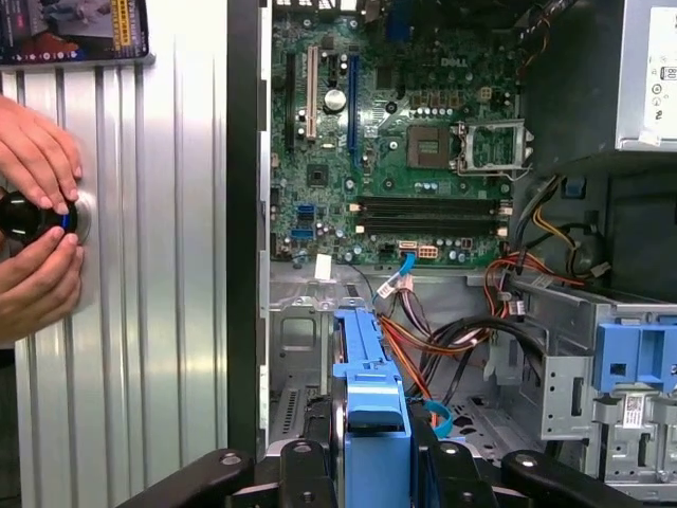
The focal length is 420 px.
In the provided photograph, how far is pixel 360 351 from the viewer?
0.18 m

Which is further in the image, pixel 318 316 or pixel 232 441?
pixel 318 316

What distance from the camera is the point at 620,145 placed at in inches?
11.12

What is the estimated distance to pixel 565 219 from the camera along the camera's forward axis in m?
0.44

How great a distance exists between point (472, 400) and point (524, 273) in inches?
6.08

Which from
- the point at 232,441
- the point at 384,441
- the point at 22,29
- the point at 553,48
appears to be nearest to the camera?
the point at 384,441

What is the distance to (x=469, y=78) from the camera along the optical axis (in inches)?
16.15

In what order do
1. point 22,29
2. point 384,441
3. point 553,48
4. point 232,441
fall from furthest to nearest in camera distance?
point 22,29 → point 553,48 → point 232,441 → point 384,441

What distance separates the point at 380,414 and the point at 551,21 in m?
0.39

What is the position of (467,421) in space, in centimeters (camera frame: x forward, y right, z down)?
(41.4, 12.8, 16.2)

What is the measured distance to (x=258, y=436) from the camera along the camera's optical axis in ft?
0.93

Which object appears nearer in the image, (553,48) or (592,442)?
(592,442)

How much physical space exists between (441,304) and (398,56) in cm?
25.7

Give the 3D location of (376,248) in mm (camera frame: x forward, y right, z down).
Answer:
(429, 39, -11)

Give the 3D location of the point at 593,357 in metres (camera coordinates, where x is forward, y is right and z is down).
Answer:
(0.292, 0.180, 0.069)

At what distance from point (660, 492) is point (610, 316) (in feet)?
0.45

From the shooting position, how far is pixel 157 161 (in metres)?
0.44

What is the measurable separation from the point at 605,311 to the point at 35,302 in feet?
1.63

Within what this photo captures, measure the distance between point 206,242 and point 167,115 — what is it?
0.14 metres

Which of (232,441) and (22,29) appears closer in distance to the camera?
(232,441)

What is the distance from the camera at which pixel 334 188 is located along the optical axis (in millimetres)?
424

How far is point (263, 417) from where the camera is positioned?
11.30 inches

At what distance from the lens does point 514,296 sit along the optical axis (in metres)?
0.40
